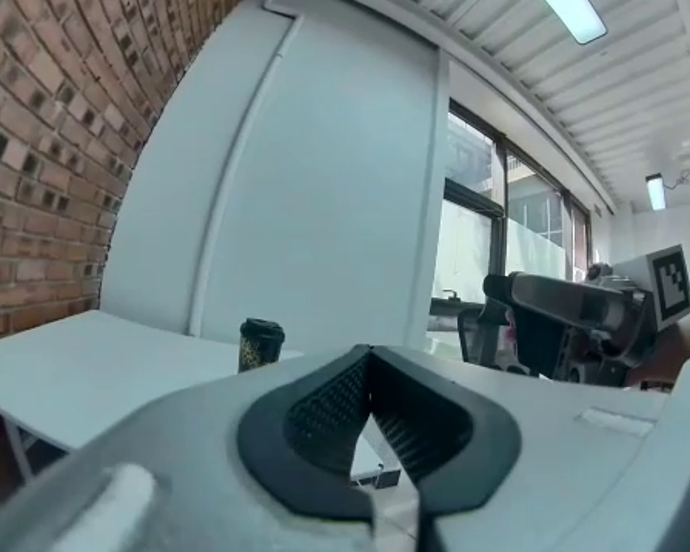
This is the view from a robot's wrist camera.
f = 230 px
I'd like the distance from the camera to the spot at pixel (301, 59). 82.1 cm
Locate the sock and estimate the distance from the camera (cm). Not in this picture
What distance separates the spot at pixel (561, 233) from the camera? 219.1 cm
Let me know the depth of the cup. 42.0 cm
